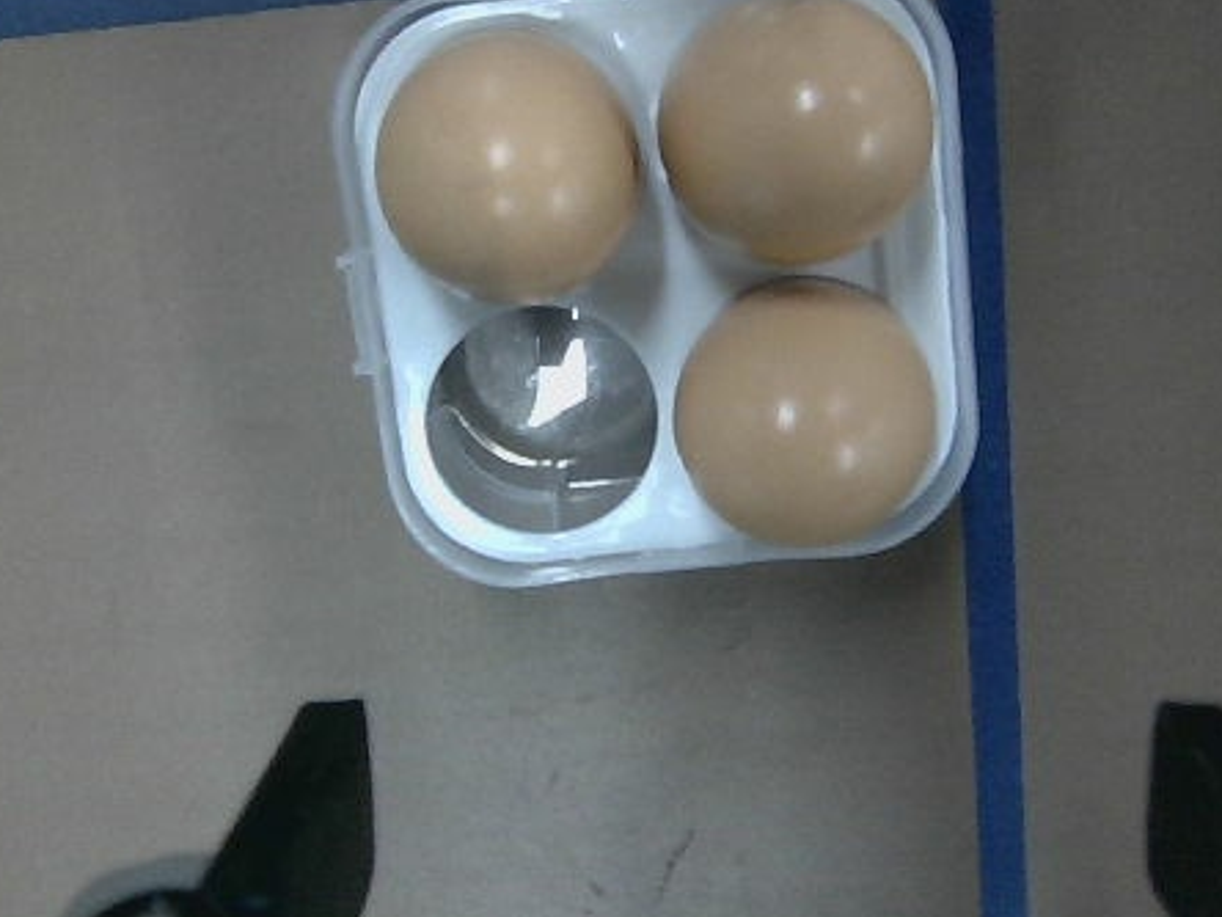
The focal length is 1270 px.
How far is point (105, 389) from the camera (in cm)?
25.8
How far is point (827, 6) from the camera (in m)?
0.190
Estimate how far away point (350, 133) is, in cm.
21.9
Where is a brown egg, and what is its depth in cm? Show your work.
Position in the image: (805, 403)
Edge pixels: (675, 411), (934, 411)
Apparent span = 934 - 675 = 259 px
Physical span ≈ 4.1 cm
Distance = focal length × physical span / apparent span = 1270 × 4.1 / 259 = 20.1 cm
